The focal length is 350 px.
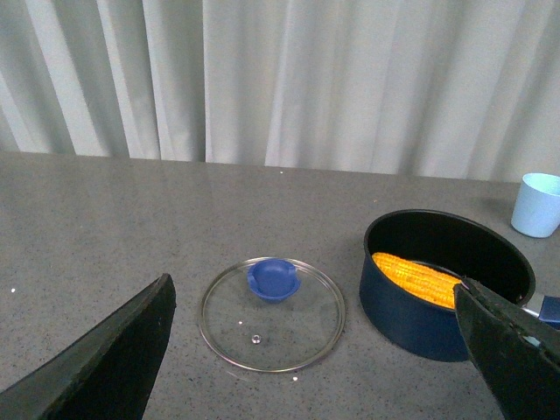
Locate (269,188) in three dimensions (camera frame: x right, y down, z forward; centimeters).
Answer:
(-1.9, -5.1, 66.9)

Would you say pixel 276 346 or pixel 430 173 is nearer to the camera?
pixel 276 346

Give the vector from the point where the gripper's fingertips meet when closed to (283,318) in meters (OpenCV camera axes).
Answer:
(-0.003, 0.096, 0.298)

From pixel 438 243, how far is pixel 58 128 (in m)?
0.82

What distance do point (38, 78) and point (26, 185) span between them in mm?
233

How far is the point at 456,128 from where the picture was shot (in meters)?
0.66

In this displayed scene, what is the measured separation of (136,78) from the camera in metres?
0.67

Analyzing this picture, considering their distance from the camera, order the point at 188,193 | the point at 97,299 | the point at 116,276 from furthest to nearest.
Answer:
the point at 188,193 > the point at 116,276 > the point at 97,299

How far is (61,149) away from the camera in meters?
0.81

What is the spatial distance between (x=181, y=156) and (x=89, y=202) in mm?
213

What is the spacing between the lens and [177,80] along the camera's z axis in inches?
26.04

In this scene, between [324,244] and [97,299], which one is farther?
[324,244]

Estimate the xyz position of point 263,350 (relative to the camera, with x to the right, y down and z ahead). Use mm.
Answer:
(-16, 140, 361)

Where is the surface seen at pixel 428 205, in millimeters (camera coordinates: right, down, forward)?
(268, -18, 626)

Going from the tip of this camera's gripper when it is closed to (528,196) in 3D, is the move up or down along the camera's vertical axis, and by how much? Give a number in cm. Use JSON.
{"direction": "up", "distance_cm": 5.0}

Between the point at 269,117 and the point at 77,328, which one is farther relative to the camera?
the point at 269,117

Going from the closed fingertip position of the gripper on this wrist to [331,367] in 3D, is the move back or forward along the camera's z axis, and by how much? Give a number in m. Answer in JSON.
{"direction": "forward", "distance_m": 0.247}

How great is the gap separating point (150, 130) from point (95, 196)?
0.19 m

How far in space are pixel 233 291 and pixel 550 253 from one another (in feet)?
1.55

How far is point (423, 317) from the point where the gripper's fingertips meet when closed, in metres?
0.27

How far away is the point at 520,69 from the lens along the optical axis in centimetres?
60.4

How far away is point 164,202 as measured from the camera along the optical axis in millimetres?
619

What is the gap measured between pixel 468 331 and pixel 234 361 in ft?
0.96

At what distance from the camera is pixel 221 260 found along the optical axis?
486 mm

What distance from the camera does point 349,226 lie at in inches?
22.20

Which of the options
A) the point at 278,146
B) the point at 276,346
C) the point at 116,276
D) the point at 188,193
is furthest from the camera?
the point at 278,146

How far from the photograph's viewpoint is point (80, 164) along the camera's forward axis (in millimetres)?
760
